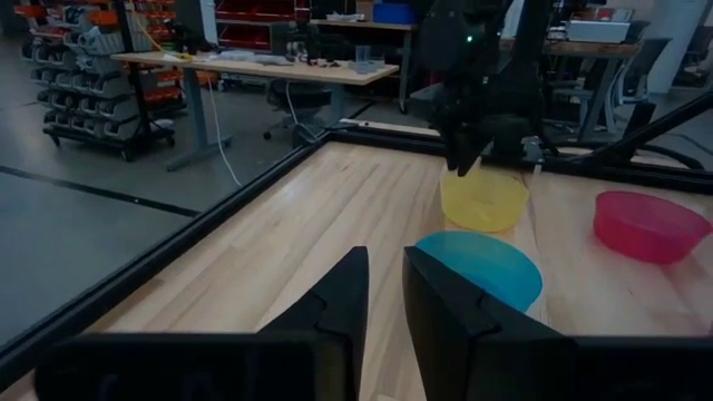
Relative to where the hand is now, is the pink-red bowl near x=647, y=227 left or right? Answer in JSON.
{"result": "right"}
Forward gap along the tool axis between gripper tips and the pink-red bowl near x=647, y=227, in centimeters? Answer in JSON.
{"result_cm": 28.7}
